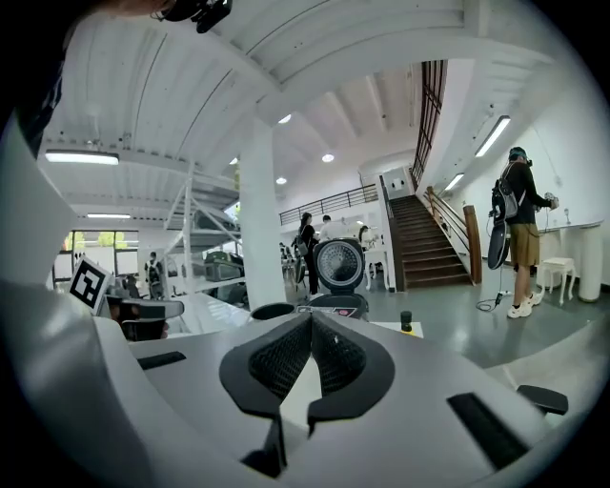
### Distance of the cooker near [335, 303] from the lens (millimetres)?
Depth: 658 mm.

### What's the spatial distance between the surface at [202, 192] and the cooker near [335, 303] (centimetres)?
approx 144.1 cm

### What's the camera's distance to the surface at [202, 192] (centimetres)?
The surface at [202, 192] sits about 110.8 cm away.

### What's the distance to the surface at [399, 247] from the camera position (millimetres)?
It's about 2211 mm away.

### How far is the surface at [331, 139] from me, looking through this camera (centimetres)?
Looks like 517.6 cm.

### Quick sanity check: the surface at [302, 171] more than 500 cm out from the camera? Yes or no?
yes

